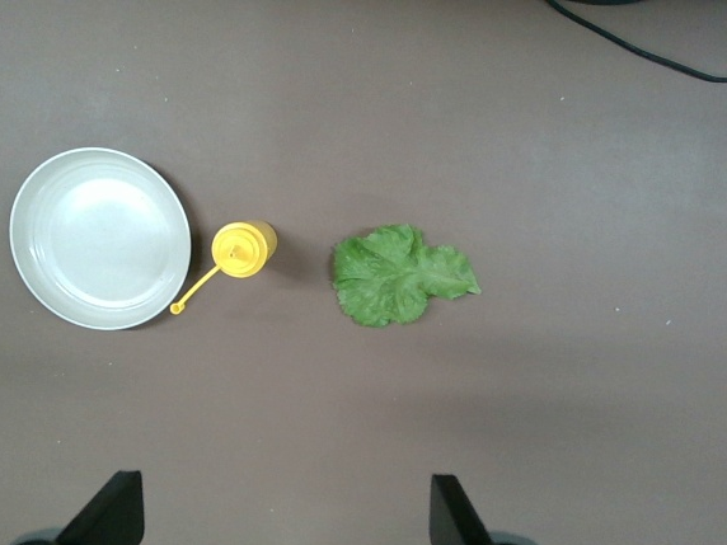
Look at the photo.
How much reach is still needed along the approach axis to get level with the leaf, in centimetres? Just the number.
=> 39.9
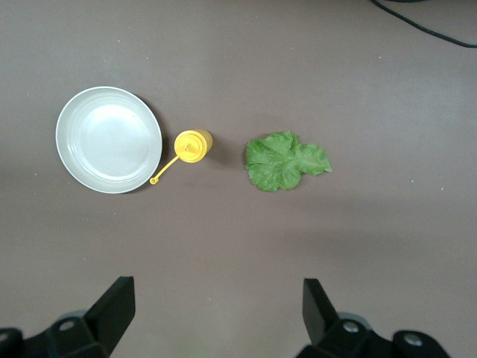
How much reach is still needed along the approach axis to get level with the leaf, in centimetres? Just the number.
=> 40.0
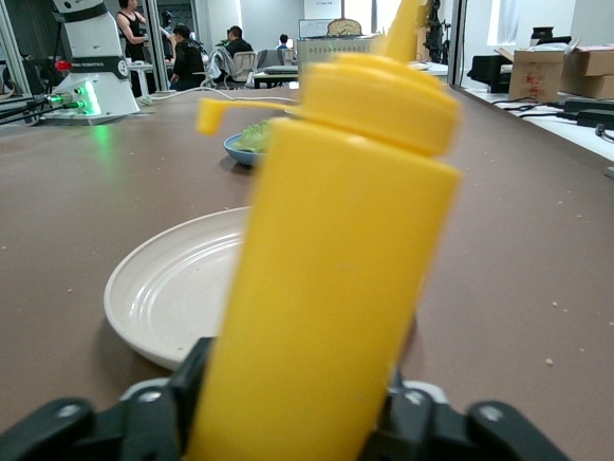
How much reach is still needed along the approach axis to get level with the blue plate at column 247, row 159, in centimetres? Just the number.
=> 40.4
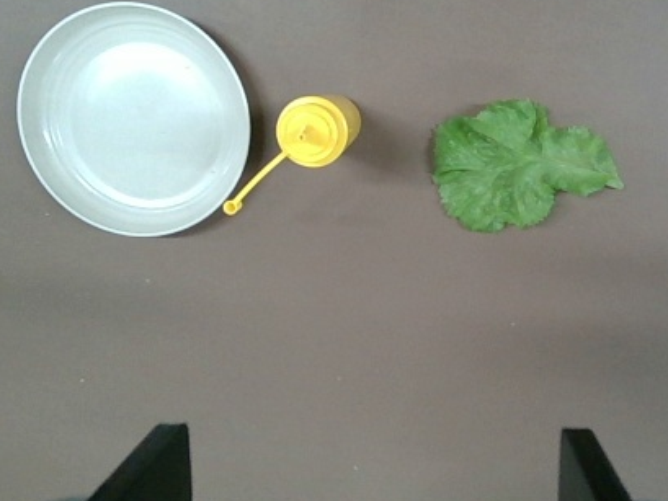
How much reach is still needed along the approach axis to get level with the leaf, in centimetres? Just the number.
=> 40.1
